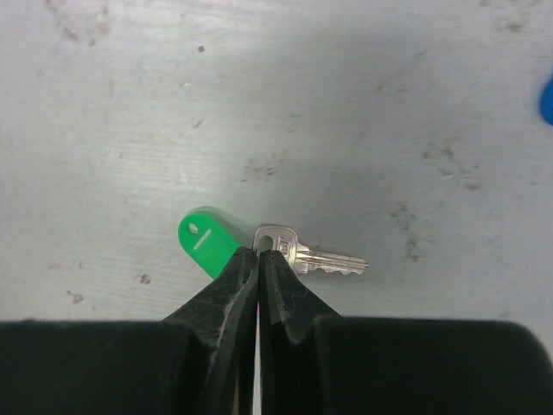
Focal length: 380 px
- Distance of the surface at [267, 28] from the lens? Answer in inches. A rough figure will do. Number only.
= 5
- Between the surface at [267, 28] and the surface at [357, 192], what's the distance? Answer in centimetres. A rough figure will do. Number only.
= 7
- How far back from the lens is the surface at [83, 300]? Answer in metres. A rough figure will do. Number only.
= 0.18
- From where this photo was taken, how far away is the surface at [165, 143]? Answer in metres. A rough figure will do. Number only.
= 0.15
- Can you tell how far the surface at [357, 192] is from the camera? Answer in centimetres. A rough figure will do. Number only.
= 16
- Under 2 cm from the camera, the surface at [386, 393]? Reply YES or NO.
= NO
